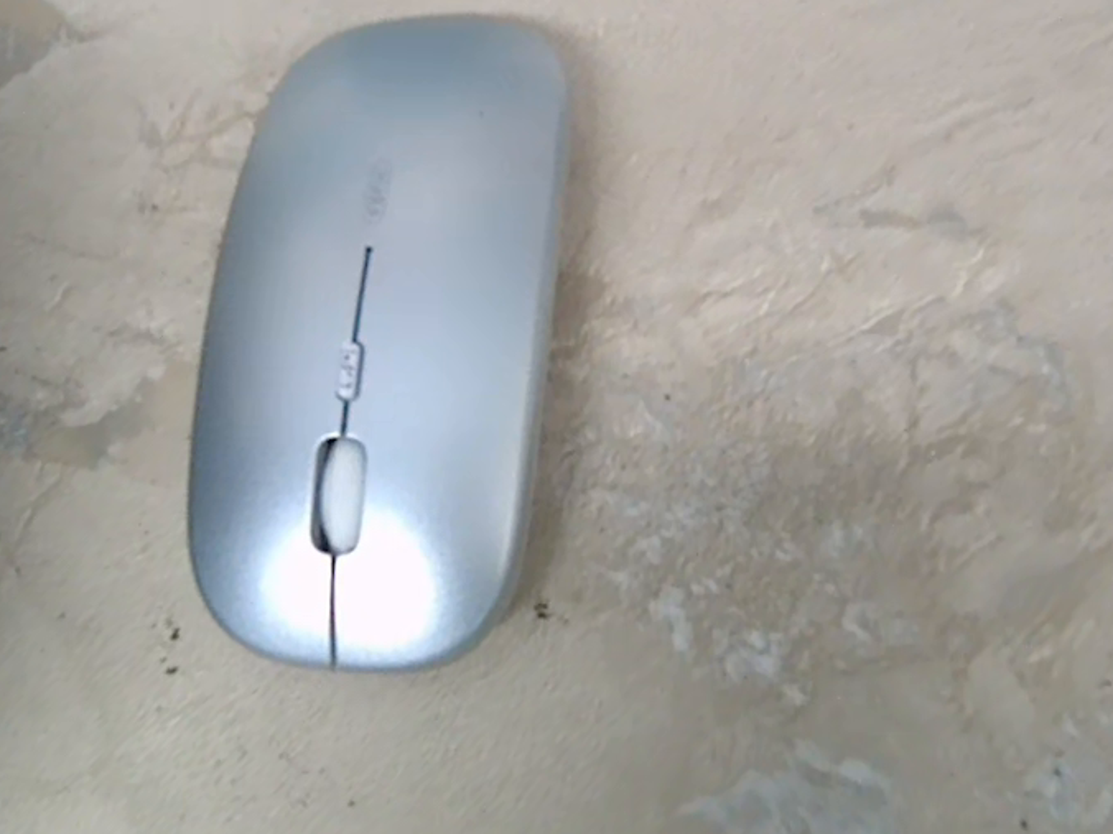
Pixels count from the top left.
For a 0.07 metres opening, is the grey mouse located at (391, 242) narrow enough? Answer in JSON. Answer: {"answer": true}
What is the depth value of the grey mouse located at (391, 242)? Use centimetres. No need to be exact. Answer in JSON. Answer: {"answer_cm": 18}
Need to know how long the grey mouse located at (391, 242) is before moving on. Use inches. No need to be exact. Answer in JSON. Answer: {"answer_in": 4}
